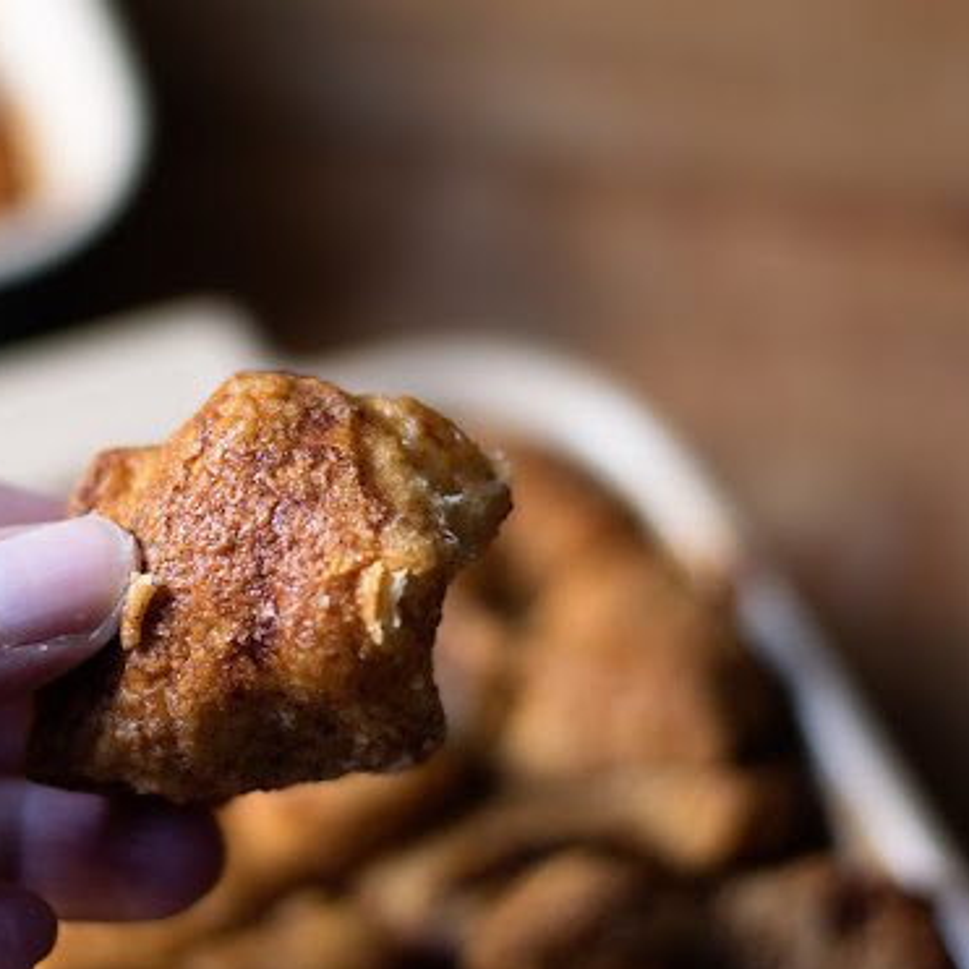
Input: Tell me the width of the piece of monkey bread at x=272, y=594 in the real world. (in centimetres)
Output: ~4.4 centimetres.
